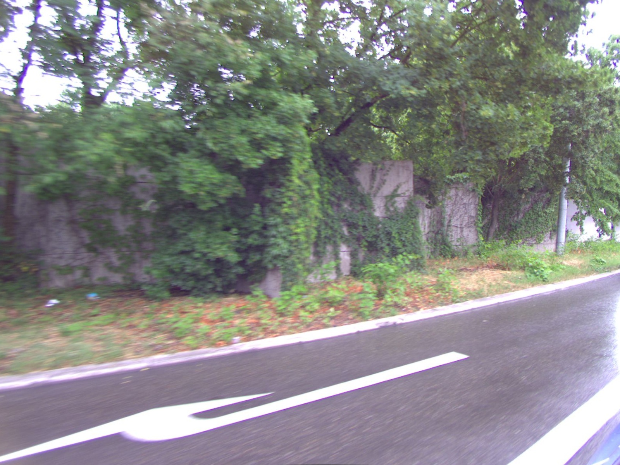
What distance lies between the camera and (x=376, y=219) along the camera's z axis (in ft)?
34.4

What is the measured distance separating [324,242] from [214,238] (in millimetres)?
4072

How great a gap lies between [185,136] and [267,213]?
1.87 meters

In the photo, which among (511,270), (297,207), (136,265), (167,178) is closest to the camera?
(167,178)

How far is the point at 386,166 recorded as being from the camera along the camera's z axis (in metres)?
10.9

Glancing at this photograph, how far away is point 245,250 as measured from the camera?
25.6 ft

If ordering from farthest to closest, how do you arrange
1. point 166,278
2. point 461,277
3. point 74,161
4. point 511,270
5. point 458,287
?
1. point 511,270
2. point 461,277
3. point 458,287
4. point 166,278
5. point 74,161

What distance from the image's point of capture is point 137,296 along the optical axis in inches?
287

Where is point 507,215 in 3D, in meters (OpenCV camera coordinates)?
(9.25, -0.78, 17.59)

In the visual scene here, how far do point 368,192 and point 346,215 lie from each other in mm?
991

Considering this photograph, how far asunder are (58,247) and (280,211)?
465 centimetres

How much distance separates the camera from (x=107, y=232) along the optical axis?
27.9 ft

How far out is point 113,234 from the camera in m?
8.58

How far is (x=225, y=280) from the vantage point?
7.49 meters

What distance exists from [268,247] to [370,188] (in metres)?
4.61

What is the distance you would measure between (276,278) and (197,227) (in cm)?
174

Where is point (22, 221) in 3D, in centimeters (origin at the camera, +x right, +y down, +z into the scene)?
(-568, -21, 788)

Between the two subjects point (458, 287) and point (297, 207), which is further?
point (458, 287)

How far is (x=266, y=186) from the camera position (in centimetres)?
697

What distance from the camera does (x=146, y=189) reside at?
8.84m

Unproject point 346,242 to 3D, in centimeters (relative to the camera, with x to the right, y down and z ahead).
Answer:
(101, 26, 1065)

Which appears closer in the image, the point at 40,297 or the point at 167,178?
the point at 167,178

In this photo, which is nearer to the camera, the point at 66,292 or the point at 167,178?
the point at 167,178
